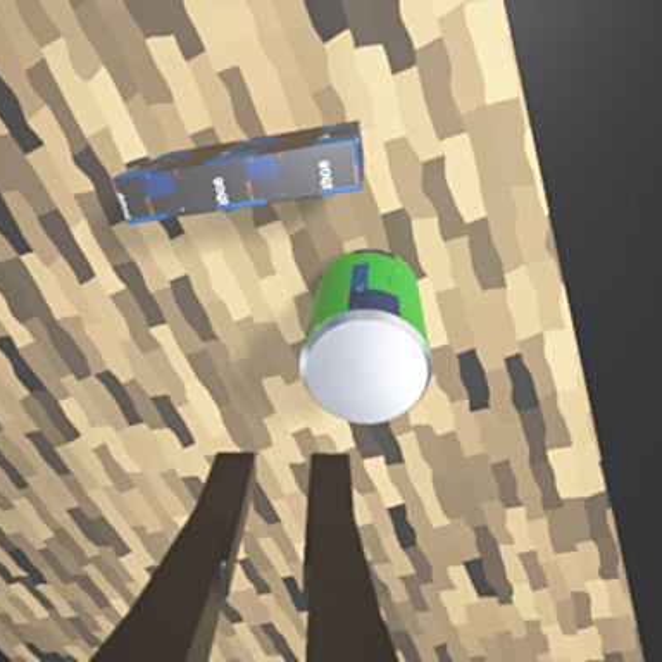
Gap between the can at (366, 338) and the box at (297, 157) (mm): 57mm
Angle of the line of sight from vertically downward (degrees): 28 degrees
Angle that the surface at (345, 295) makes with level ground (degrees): 90 degrees
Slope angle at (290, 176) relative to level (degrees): 0 degrees
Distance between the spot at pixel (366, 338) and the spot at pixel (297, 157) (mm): 100mm
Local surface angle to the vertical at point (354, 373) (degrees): 90 degrees
